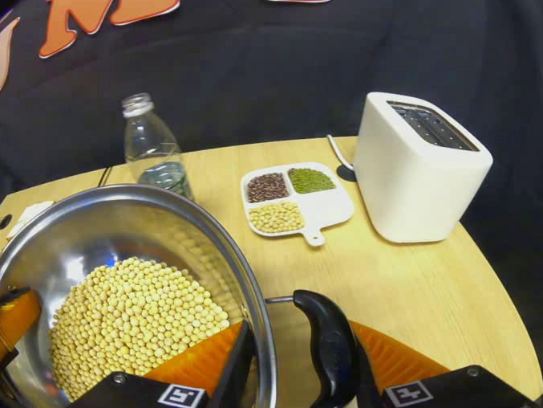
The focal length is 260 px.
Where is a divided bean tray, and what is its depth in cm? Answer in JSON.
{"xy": [326, 206], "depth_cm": 32.3}
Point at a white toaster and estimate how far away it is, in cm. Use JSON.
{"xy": [423, 161], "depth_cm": 20.3}
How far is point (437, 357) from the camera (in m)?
0.18
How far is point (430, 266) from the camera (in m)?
0.26
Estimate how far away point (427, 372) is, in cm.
7.1
